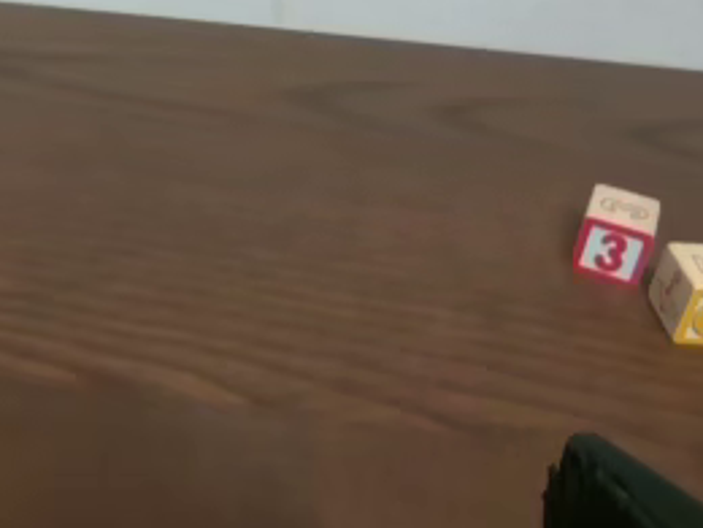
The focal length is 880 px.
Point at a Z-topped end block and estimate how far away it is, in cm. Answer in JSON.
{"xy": [620, 228], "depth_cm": 37.7}
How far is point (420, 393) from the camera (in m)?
0.328
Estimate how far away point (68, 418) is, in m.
0.310
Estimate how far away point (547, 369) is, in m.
0.342
